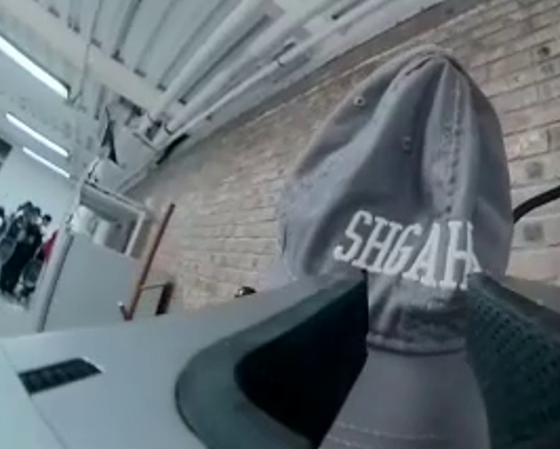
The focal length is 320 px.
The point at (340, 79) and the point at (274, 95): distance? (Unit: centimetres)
62.1 cm

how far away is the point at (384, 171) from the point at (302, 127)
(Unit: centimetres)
121.5 cm

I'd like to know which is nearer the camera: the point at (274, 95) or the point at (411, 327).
The point at (411, 327)

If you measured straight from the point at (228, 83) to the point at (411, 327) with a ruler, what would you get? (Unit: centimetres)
187.2 cm

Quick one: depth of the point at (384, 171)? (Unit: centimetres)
13.4 cm

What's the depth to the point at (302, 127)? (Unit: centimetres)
129.1 cm

